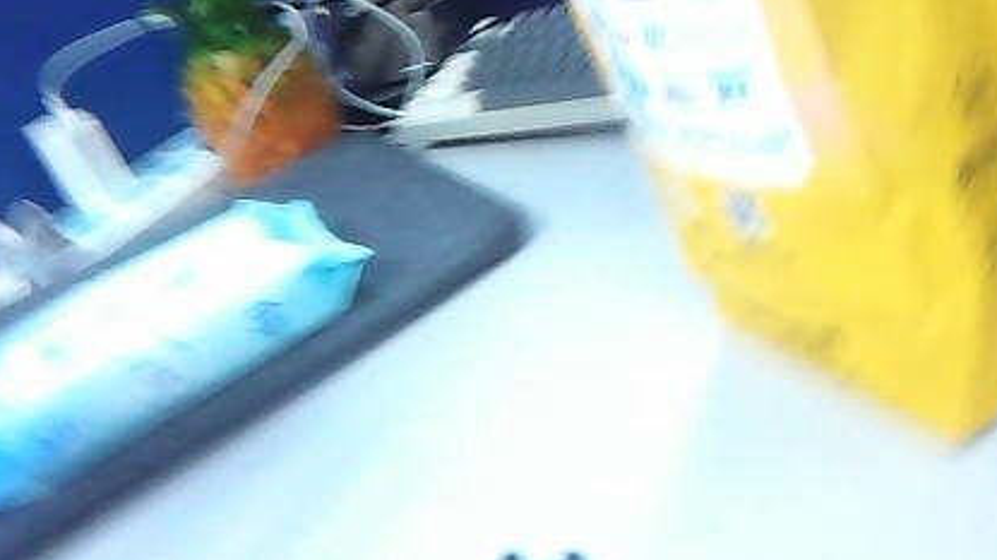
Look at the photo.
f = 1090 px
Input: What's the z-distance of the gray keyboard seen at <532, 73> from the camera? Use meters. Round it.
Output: 0.78
